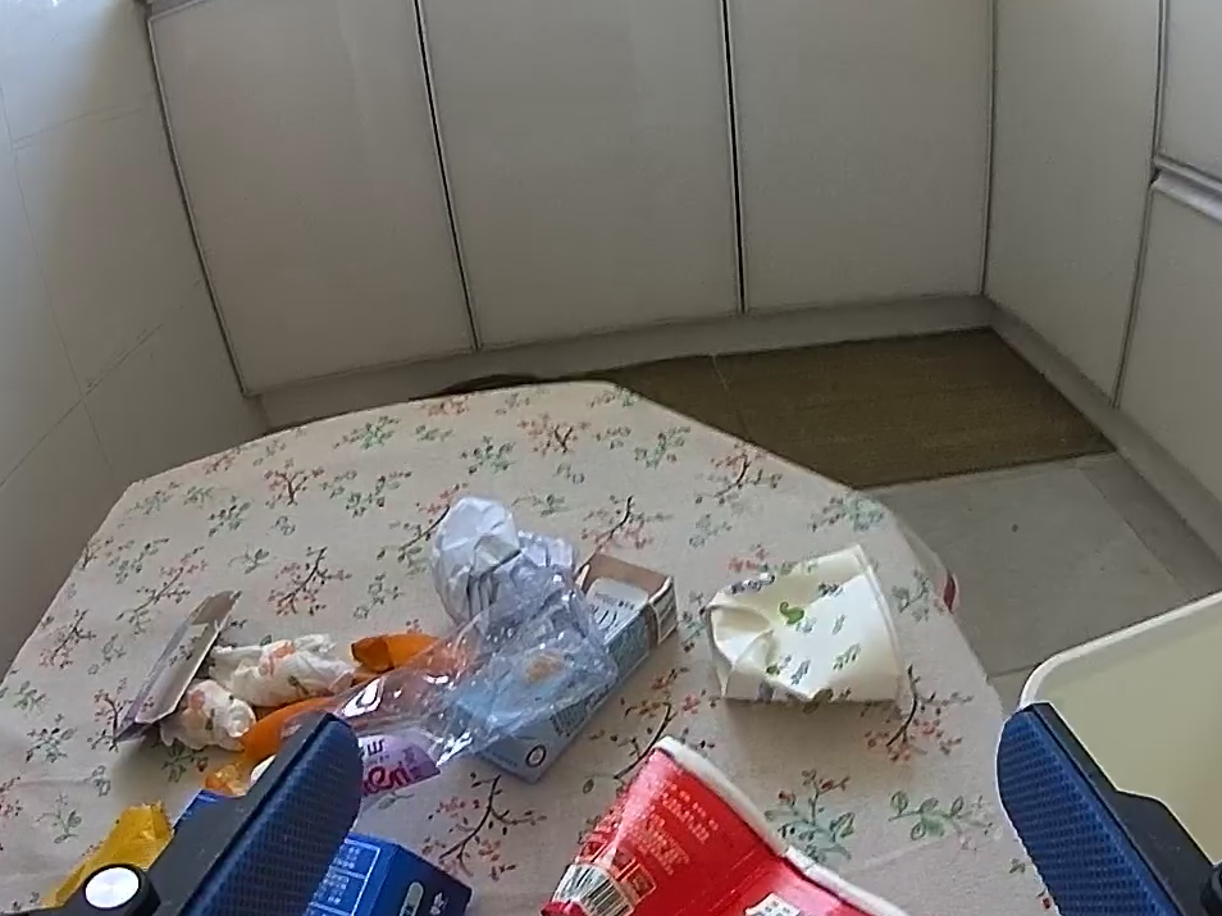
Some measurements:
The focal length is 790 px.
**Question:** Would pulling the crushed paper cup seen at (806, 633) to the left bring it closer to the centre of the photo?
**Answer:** yes

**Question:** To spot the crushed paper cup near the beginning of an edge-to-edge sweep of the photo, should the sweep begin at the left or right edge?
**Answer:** right

